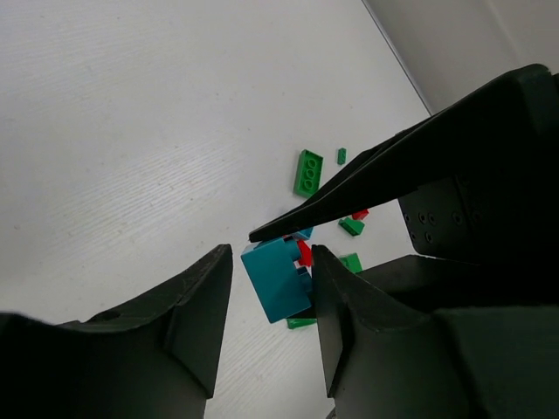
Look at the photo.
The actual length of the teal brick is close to 33 mm.
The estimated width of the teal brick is 20 mm.
